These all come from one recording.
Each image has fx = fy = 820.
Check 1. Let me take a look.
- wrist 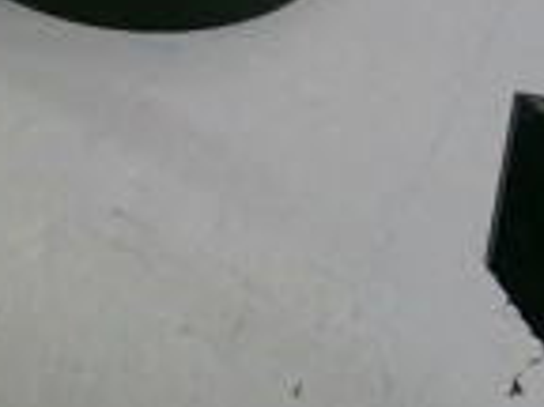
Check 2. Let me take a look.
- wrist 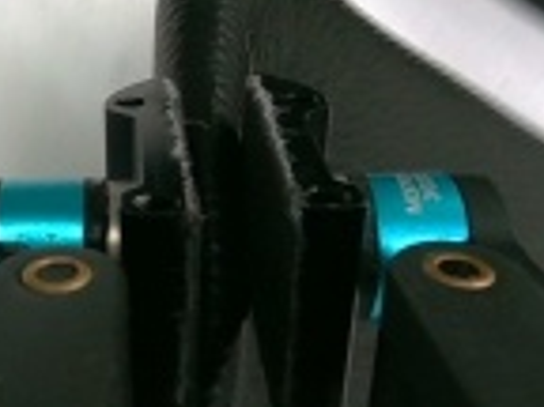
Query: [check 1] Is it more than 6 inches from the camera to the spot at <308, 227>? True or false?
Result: true
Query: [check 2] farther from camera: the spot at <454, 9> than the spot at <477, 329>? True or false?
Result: true
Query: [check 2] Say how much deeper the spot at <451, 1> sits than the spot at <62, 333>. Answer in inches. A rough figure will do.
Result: Roughly 6 inches.
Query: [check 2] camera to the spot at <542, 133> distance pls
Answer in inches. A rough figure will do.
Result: Around 8 inches.
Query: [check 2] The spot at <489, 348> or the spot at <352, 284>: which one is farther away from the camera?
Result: The farther one is the spot at <352, 284>.
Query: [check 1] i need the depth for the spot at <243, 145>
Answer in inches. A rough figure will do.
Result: It's about 9 inches away.
